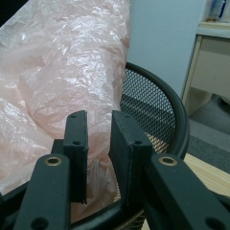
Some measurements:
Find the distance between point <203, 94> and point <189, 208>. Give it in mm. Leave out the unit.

1974

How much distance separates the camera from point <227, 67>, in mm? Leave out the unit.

1391

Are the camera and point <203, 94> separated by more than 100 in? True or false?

false

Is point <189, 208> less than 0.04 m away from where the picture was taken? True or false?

false

